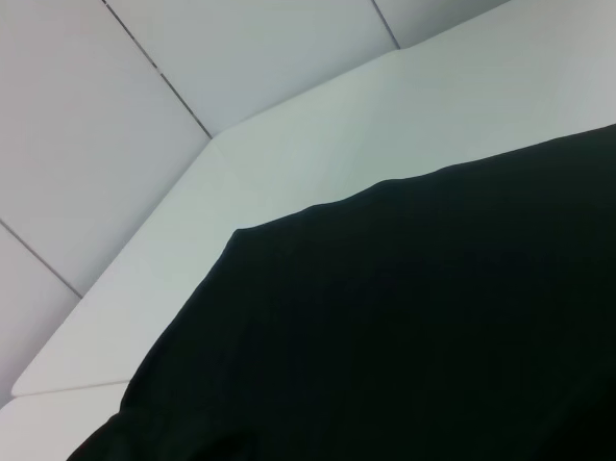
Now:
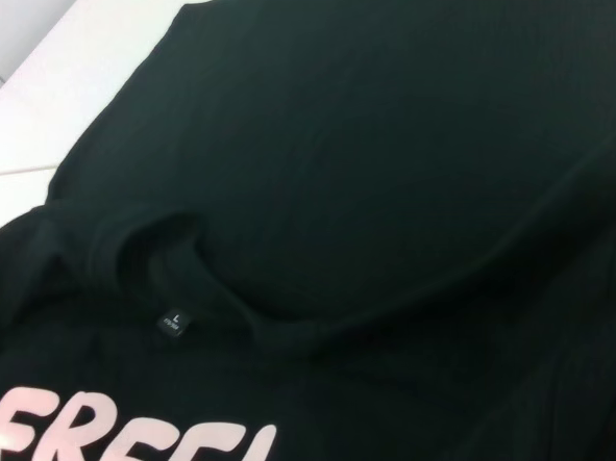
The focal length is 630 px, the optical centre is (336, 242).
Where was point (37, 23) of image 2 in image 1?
[112, 243]
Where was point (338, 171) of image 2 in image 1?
[374, 389]
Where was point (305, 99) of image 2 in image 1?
[343, 318]
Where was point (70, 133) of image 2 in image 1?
[140, 349]
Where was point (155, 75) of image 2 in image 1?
[214, 294]
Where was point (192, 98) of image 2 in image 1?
[246, 316]
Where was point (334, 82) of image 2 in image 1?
[367, 302]
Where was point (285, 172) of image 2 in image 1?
[327, 390]
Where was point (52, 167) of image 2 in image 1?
[125, 381]
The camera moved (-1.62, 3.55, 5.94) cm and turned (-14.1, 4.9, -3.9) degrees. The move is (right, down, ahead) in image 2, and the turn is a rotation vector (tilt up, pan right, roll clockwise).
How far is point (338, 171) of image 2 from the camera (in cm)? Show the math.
Match in image 1: (374, 389)
Lens distortion: small
Without the rotation = (374, 389) rotated by (14.1, -4.9, 3.9) degrees = (315, 232)
Shift in y = 232 - 171 = 61 px
Pixels from centre = 232 - 242 = -10 px
Depth = (focal length × move down - pixels from centre × move ahead) / shift = (630 × 3.55 - (-10) × 5.94) / 61 = (2236.5 - (-59.4)) / 61 = 2295.9 / 61 = 37.6 cm
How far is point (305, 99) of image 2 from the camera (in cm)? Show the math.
Match in image 1: (343, 318)
Lens distortion: small
Without the rotation = (343, 318) rotated by (14.1, -4.9, 3.9) degrees = (289, 161)
Shift in y = 161 - 99 = 62 px
Pixels from centre = 161 - 242 = -81 px
Depth = (focal length × move down - pixels from centre × move ahead) / shift = (630 × 3.55 - (-81) × 5.94) / 62 = (2236.5 - (-481.14)) / 62 = 2717.64 / 62 = 43.8 cm
